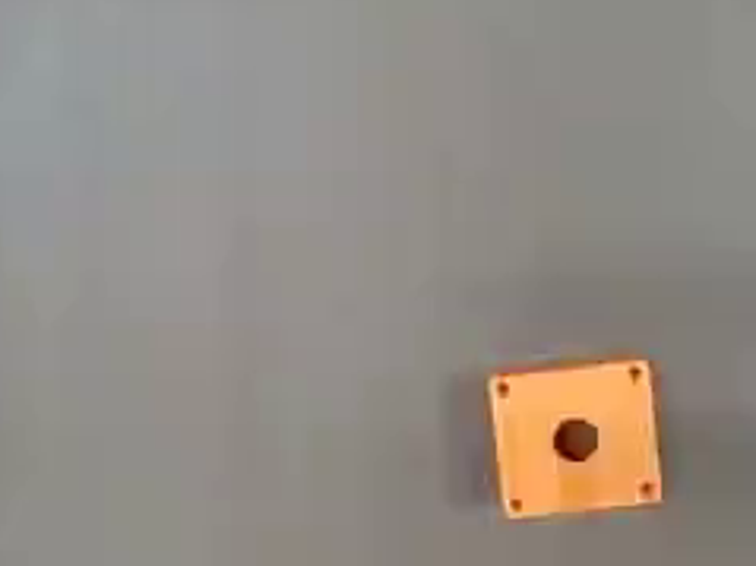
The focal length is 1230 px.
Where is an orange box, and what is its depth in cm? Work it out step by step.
Location: (570, 425)
Opposite edges: (493, 446), (657, 430)
Size in pixels = sqrt((657 - 493)^2 + (446 - 430)^2) = 165 px
True size: about 7.9 cm
Distance from the camera = focal length * true size / size in pixels = 1230 * 7.9 / 165 = 58.9 cm
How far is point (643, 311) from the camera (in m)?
0.621
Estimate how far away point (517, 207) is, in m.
0.614
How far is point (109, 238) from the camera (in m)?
0.620
